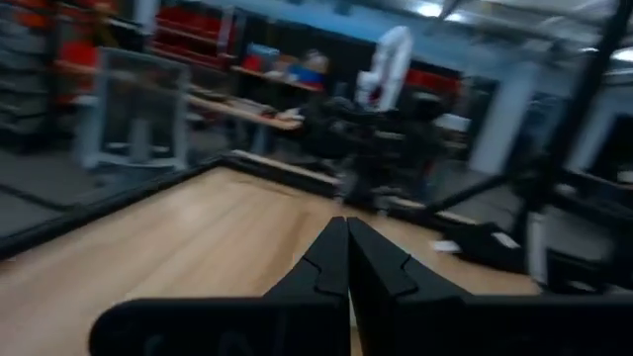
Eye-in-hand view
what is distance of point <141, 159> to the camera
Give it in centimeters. I'd estimate 185.6 centimeters.
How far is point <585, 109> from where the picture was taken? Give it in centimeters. 65.7 centimeters.
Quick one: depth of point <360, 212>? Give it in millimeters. Point <360, 212> sits about 756 millimeters away.
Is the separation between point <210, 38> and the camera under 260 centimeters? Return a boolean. False
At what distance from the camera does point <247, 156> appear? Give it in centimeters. Its depth is about 89.8 centimeters.
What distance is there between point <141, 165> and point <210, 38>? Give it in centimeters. About 259.4 centimeters, straight-line.
